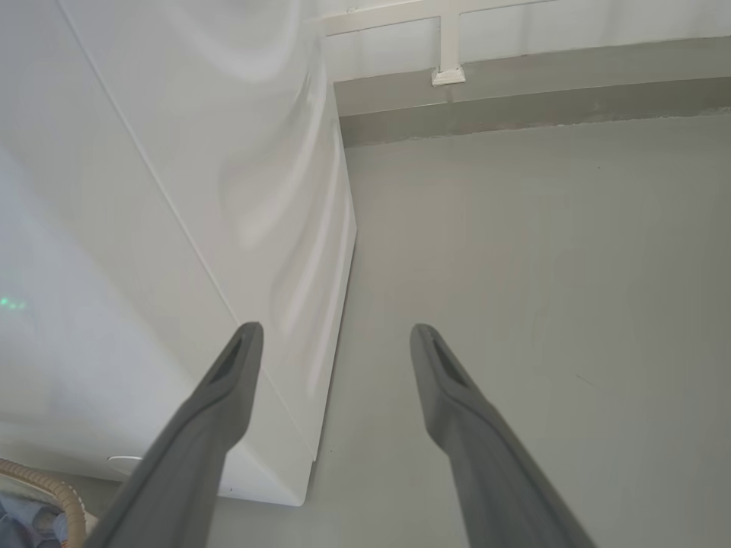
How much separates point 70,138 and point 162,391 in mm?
124

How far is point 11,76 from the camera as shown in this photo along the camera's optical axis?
9.6 cm

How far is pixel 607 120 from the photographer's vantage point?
85.8cm

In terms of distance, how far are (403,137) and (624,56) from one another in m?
0.525

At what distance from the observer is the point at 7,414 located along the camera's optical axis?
0.767 ft

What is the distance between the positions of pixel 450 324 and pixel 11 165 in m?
0.483

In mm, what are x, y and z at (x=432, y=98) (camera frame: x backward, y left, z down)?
(-909, -153, -403)

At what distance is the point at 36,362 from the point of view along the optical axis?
0.562 ft

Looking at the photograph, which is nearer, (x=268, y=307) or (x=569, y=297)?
(x=268, y=307)

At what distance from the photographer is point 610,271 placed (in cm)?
55.0

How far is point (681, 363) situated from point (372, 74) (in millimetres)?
964

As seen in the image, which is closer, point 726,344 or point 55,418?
point 55,418

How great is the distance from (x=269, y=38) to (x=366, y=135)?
2.193 ft

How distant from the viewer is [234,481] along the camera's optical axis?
0.283 meters

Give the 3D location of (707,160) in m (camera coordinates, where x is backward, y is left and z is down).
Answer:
(-0.717, -0.606, -0.202)

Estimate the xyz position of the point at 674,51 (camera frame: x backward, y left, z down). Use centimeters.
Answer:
(-90.7, -69.0, -49.8)

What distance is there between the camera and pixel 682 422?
37.9 centimetres

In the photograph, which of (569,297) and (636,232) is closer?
(569,297)

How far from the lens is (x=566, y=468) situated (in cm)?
36.0

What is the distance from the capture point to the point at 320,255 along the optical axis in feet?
1.408

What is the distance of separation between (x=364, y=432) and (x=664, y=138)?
82.8cm

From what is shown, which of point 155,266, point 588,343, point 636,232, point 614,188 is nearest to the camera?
point 155,266

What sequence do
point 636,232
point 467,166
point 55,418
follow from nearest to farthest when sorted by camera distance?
point 55,418
point 636,232
point 467,166
